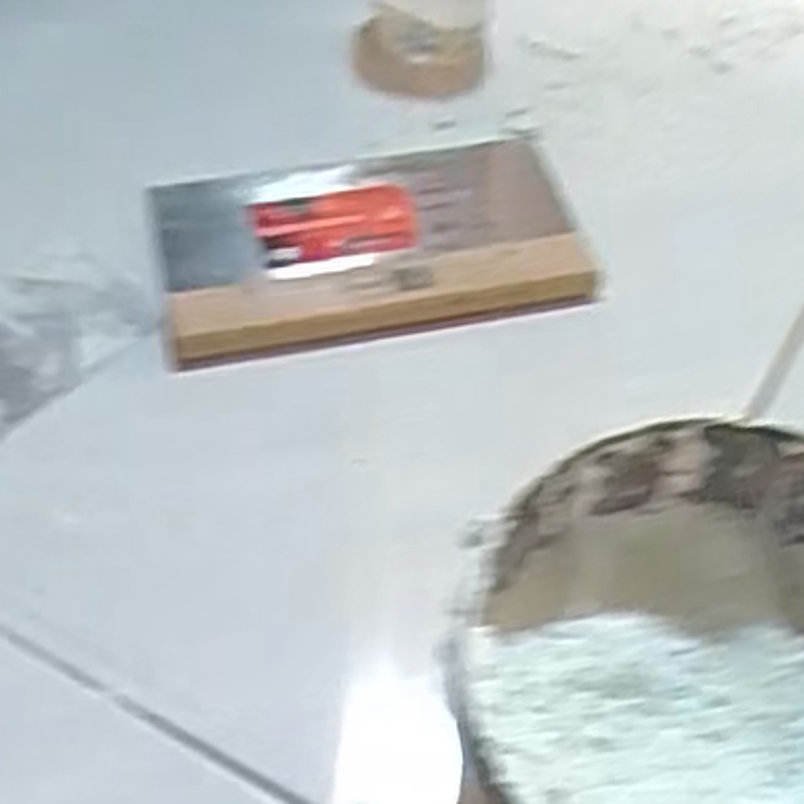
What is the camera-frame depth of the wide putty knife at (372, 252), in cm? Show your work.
Opposite edges: (162, 283), (574, 215)
True size across the view ≈ 20.3 cm
Size in the image = √((574 − 162)² + (283 − 215)²) = 418 px
Focal length ≈ 1310 px
Depth = focal length × true size / size in the image = 1310 × 20.3 / 418 = 63.6 cm
